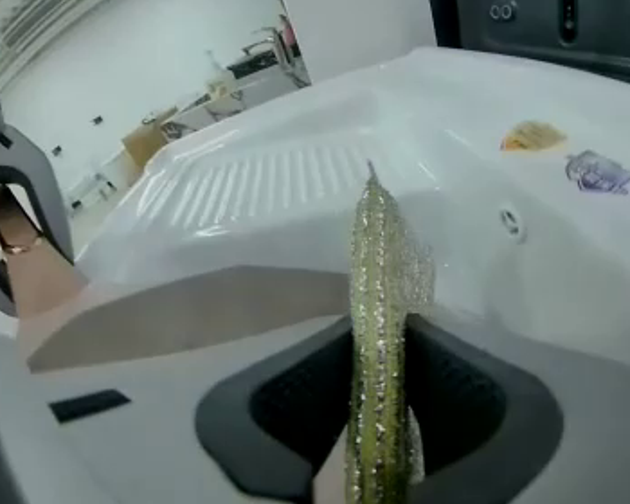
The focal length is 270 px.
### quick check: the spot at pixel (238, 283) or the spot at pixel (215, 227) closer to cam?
The spot at pixel (238, 283)

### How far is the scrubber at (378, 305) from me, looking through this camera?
92 millimeters

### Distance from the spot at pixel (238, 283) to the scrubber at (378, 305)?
156 millimeters

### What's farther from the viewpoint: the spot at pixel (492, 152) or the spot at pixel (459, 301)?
The spot at pixel (459, 301)

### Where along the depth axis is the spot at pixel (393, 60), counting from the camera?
348 millimeters

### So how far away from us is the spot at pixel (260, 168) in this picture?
329 millimeters

